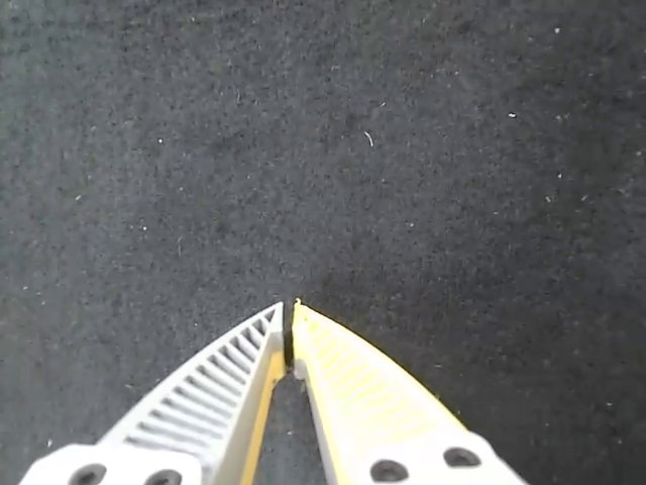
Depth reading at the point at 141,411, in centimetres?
~8.6cm
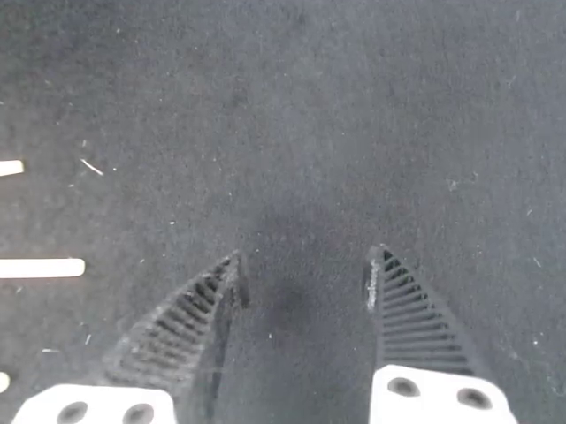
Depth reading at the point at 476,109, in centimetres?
~16.1cm
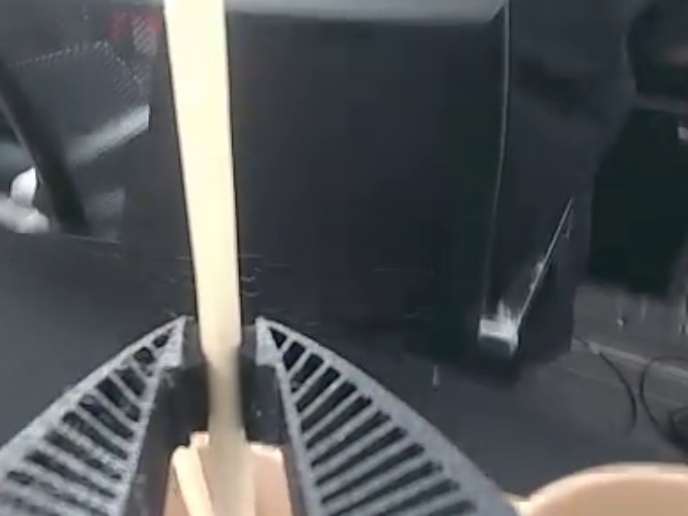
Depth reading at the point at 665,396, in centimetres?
~169.8cm
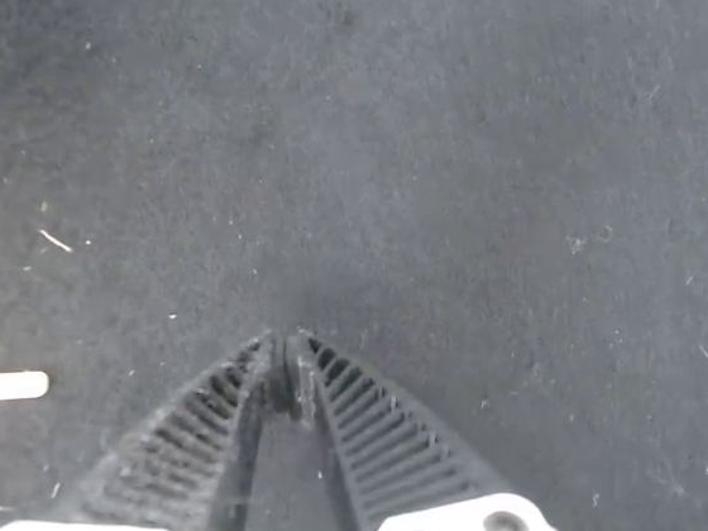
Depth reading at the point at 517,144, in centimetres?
~15.9cm
